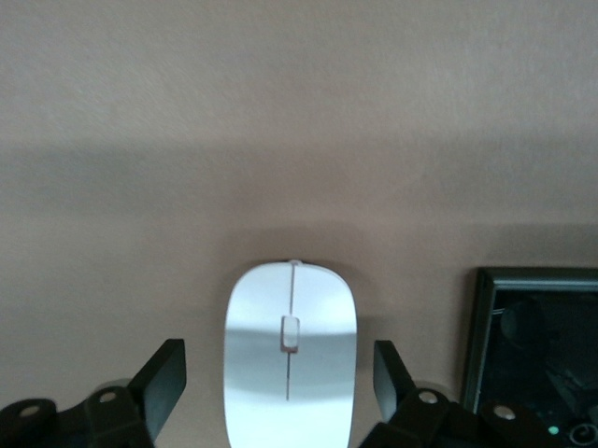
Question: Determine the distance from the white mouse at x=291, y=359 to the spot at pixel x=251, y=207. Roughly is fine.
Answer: 67 millimetres

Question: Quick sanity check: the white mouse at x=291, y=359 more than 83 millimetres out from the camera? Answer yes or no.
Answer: yes

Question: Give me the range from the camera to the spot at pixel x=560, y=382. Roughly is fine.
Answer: 159 millimetres

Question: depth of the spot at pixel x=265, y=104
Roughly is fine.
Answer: 146 millimetres

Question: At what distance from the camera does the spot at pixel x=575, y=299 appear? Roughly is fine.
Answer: 150 millimetres

